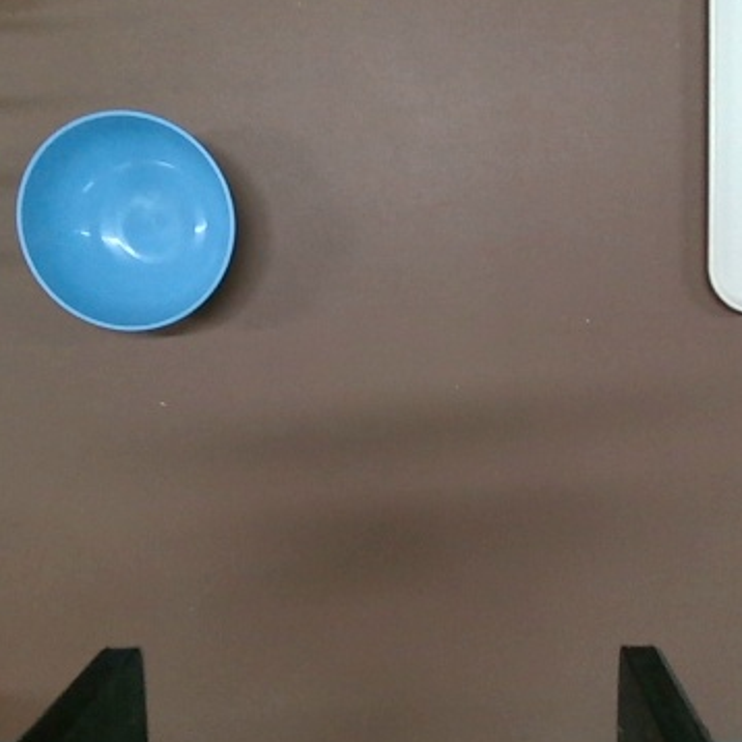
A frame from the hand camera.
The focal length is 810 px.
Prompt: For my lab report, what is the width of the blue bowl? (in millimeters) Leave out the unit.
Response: 132

